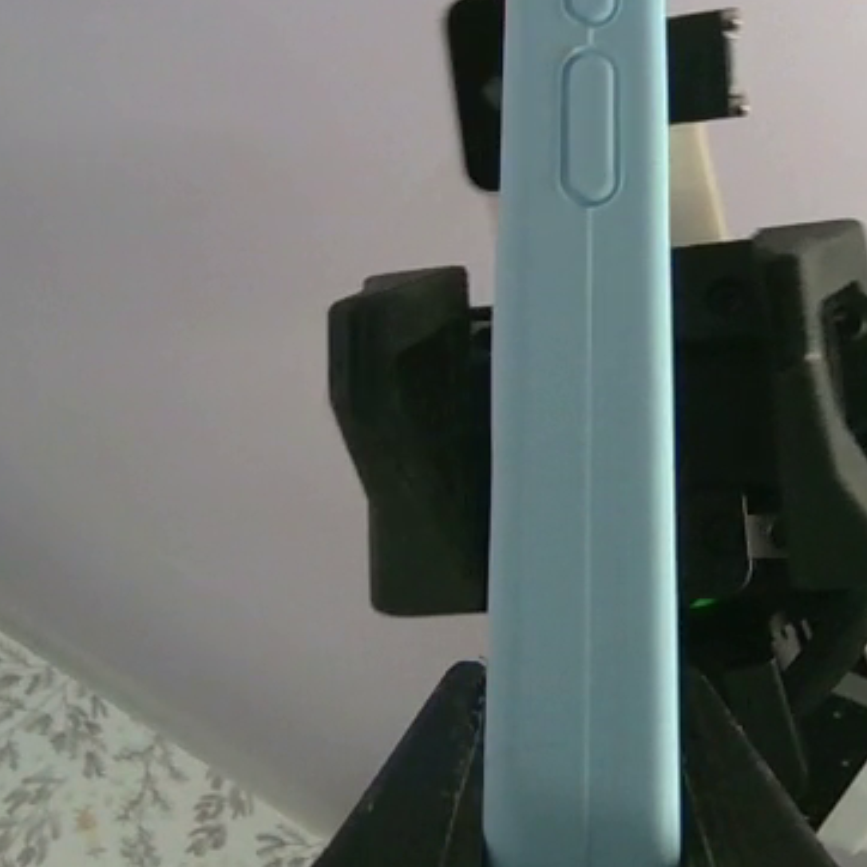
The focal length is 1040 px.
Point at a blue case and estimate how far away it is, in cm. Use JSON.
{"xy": [580, 702], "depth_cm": 6.5}
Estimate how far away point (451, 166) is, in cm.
59.8
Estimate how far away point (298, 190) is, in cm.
60.0
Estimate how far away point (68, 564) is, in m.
0.671
